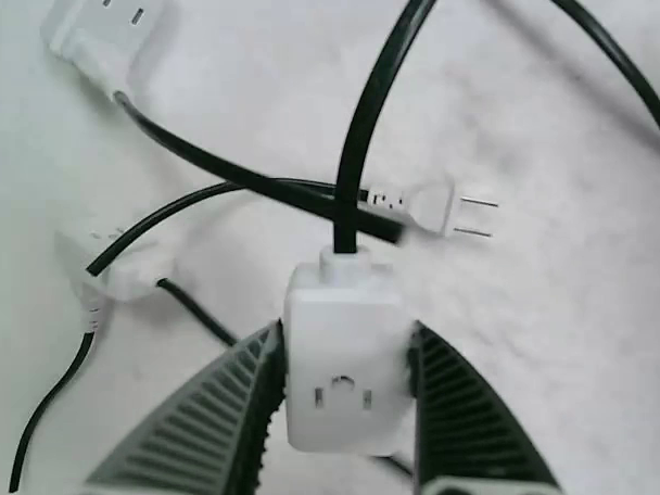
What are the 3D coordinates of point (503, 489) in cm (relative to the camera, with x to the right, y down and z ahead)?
(2.8, 3.9, 8.0)

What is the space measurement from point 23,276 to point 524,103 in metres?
0.251

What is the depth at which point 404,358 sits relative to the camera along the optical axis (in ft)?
0.403

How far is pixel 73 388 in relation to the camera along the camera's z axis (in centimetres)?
26.5

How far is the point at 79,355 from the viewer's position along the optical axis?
251 mm

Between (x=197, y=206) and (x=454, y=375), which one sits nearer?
(x=454, y=375)

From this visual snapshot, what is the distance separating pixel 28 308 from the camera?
256 millimetres

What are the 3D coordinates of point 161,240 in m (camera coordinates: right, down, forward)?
(-0.081, -0.003, 0.234)

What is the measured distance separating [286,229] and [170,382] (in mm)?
107

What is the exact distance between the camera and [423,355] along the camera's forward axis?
0.117 m

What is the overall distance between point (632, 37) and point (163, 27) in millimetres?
184

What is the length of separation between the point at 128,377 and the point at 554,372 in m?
0.213

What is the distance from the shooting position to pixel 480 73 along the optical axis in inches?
7.75

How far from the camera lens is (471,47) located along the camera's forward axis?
0.195 m

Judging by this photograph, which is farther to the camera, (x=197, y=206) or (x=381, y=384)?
(x=197, y=206)

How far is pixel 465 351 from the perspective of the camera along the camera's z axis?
0.764ft

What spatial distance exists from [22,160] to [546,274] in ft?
0.812

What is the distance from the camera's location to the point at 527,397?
23.8 centimetres

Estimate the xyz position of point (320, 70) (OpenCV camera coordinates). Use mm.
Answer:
(-4, -73, 203)

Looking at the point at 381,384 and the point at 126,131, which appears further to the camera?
the point at 126,131

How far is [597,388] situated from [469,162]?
4.83 inches
